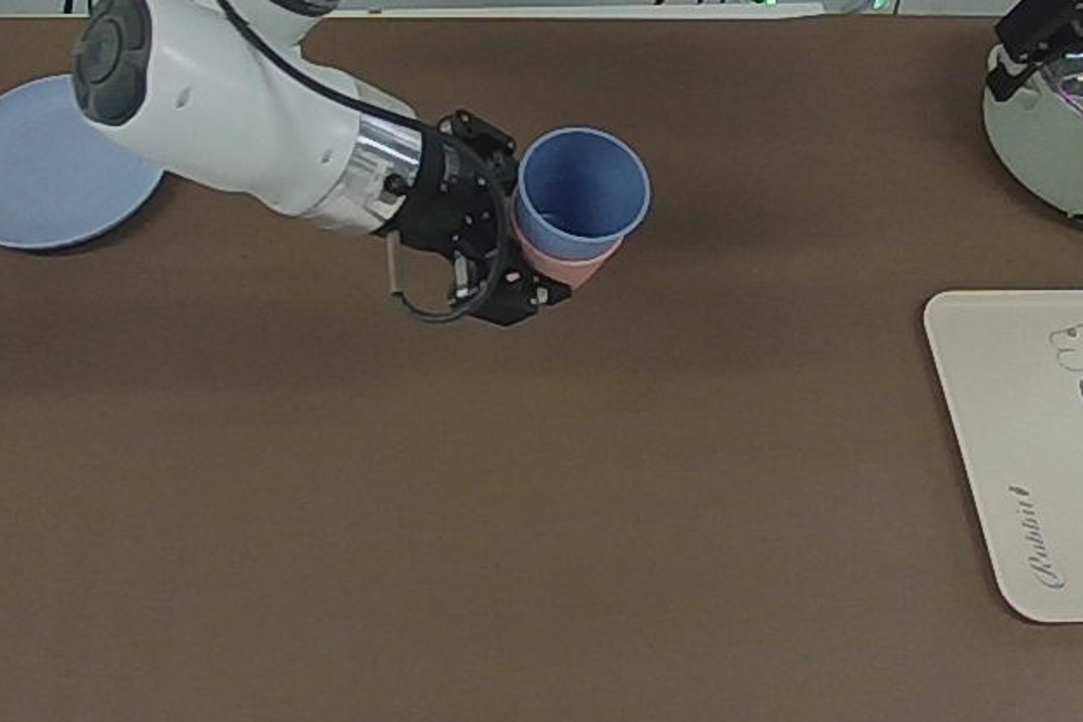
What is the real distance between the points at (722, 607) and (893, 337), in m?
0.313
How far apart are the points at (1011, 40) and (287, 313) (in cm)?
66.4
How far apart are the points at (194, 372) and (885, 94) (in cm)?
78.5
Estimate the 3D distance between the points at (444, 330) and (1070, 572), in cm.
57.0
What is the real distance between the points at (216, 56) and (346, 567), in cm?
50.7
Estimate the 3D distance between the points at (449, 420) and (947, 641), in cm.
44.4
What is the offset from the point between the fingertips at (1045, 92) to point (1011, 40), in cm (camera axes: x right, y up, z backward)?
-6.1, 2.2, 7.9
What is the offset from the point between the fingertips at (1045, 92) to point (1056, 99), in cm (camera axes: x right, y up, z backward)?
15.2, 2.8, -28.6
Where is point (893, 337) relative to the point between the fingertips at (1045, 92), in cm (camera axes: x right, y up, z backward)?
-0.9, -19.9, -27.0
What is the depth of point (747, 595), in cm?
86.1
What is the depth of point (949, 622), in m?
0.851
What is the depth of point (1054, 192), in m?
1.062
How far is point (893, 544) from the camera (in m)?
0.888
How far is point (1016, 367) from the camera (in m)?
0.979
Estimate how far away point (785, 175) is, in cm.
111.3
